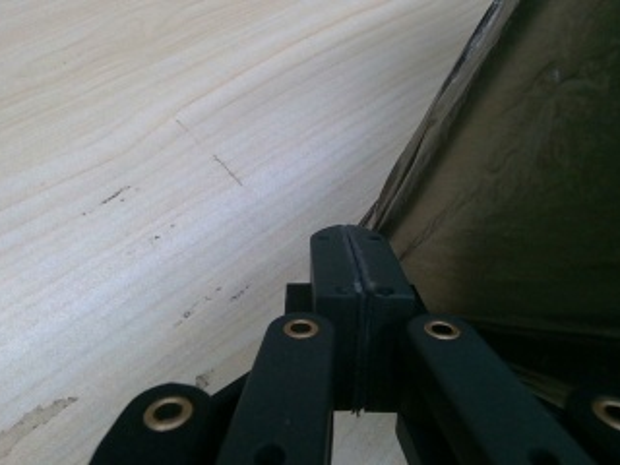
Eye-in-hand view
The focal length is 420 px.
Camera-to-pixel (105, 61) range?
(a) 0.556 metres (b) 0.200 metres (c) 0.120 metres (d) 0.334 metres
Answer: b
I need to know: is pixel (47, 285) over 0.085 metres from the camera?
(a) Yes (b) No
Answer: a
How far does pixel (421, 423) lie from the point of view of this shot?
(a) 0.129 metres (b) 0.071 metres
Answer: b
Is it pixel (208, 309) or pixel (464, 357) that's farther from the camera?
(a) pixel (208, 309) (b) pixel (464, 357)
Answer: a
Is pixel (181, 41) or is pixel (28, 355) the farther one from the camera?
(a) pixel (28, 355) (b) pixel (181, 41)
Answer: b
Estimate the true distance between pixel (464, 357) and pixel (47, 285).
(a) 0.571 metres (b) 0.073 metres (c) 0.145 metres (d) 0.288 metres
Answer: c
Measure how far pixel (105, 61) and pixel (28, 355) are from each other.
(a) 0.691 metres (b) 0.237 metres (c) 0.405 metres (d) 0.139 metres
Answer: d
